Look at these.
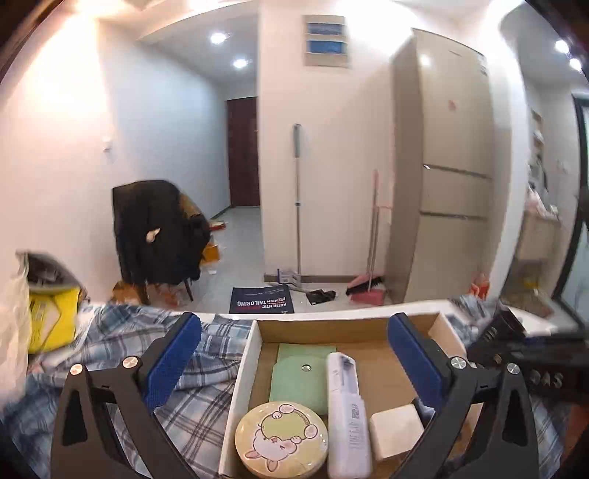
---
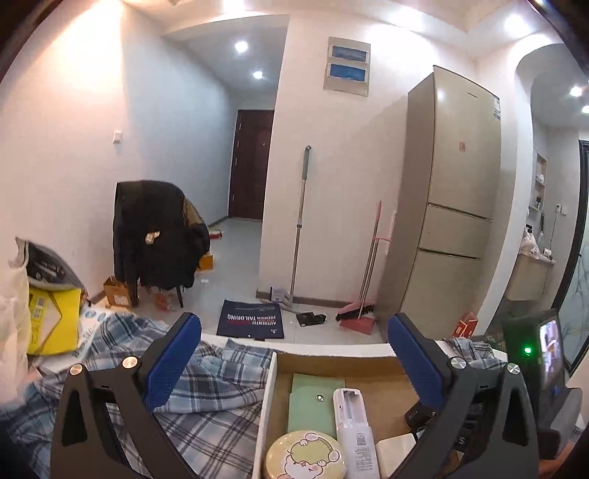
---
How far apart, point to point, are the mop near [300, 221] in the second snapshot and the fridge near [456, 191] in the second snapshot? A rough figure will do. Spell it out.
One hundred three centimetres
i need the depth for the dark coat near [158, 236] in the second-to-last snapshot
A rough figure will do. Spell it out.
One hundred fifteen centimetres
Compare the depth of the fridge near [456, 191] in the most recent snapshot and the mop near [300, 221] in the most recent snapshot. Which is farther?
The mop
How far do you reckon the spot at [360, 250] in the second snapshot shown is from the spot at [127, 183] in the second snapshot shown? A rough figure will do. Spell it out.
One hundred sixty-two centimetres
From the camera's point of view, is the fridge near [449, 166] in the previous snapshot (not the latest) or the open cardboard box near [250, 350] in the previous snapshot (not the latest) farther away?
The fridge
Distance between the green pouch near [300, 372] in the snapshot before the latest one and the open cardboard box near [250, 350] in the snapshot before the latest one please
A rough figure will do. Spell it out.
Six centimetres
